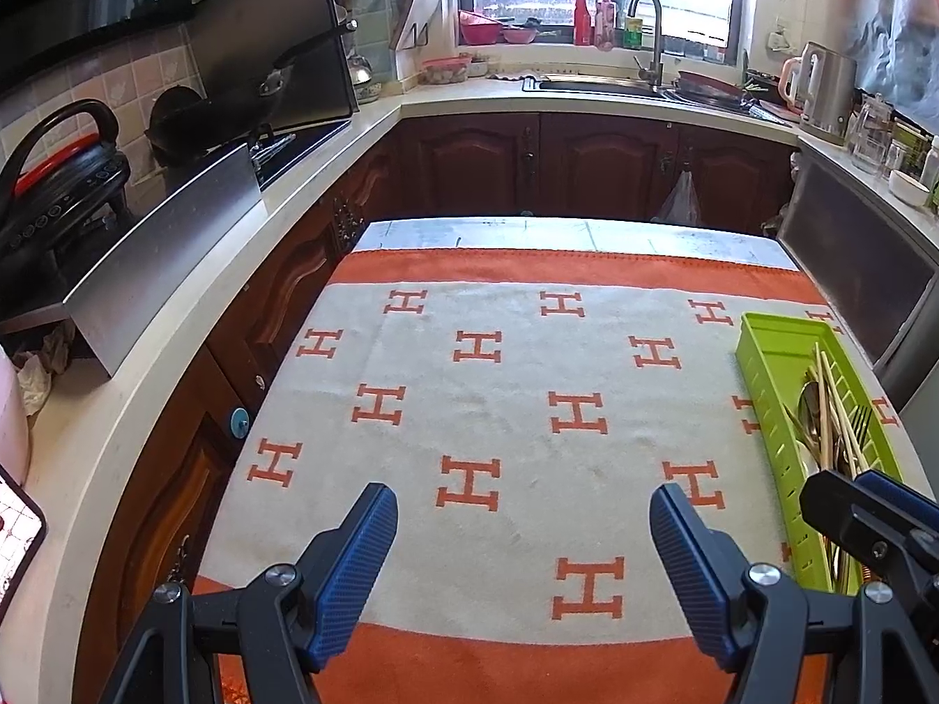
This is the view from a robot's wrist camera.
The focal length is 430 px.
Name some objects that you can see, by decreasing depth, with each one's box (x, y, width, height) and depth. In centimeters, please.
- electric kettle: [779, 42, 78, 104]; 80.7 cm
- green plastic basket: [736, 313, 165, 281]; 41.3 cm
- metal spoon: [798, 381, 22, 64]; 33.1 cm
- metal fork: [850, 404, 23, 48]; 31.0 cm

